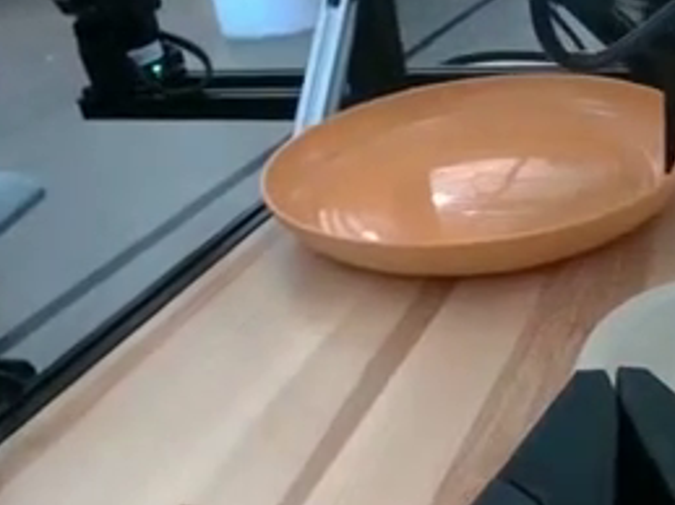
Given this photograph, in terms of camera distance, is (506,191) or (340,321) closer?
(340,321)

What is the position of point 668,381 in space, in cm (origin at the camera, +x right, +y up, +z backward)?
(12.7, -5.0, -31.1)

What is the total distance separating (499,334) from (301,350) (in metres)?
0.088

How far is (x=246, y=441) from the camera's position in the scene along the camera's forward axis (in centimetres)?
34.0

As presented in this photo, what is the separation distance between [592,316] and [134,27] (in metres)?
0.411

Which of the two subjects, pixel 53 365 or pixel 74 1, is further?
pixel 74 1

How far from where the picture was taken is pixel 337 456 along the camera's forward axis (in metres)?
0.319

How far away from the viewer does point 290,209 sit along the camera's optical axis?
462 millimetres

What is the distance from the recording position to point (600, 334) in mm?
314

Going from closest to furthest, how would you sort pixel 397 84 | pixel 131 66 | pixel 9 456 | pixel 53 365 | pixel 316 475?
pixel 316 475 → pixel 9 456 → pixel 53 365 → pixel 397 84 → pixel 131 66

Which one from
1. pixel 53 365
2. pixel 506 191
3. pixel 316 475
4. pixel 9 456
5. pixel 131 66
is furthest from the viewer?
pixel 131 66

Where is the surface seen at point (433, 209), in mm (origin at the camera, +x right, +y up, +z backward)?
(56, 25, -493)

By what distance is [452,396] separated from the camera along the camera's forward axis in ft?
1.102

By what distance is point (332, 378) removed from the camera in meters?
0.365

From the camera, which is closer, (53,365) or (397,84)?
(53,365)

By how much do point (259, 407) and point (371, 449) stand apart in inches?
2.34

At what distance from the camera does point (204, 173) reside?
59.8 cm

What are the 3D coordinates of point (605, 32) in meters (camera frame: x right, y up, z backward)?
(0.126, 0.105, -0.389)

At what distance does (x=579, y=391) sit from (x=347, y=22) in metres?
0.475

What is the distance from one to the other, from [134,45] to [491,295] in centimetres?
36.5

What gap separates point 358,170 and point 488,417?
0.228 m

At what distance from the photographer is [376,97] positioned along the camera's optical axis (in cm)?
57.5

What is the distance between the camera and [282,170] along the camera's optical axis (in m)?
0.484
